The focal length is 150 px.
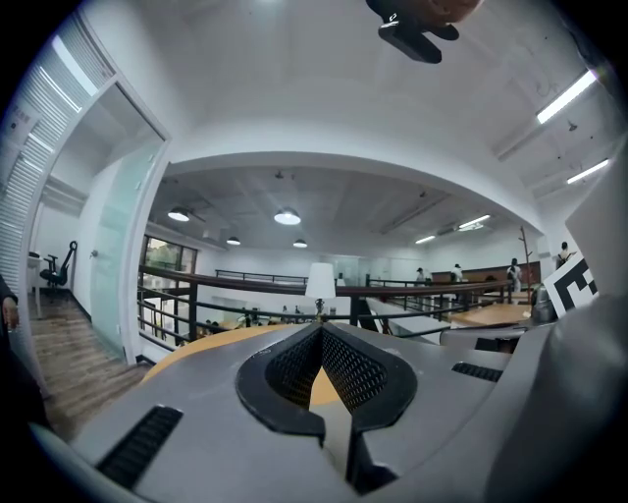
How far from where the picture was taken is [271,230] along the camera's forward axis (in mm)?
5851

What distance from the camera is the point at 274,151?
1154 millimetres

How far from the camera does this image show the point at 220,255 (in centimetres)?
563.5

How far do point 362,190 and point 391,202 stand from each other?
1123 millimetres

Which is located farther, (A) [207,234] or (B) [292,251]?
(B) [292,251]

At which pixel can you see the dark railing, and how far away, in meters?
[246,286], 1.009 meters

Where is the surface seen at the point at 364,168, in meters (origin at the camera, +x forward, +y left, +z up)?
(1.304, -0.455, 0.795)

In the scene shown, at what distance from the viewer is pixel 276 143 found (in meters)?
1.172

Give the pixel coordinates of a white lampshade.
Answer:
[321, 280]

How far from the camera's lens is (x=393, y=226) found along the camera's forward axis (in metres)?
5.243

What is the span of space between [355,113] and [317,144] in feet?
2.571

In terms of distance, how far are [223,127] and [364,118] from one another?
161.0cm

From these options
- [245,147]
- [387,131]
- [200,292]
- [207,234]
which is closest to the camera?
[245,147]

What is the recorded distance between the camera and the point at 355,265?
637.4cm

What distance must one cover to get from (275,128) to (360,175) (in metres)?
2.361

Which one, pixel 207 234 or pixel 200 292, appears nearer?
pixel 207 234

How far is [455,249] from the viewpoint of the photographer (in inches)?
186.38

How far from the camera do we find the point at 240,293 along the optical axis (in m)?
5.560

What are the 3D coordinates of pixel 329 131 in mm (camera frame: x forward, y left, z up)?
(1238, -114, 1178)
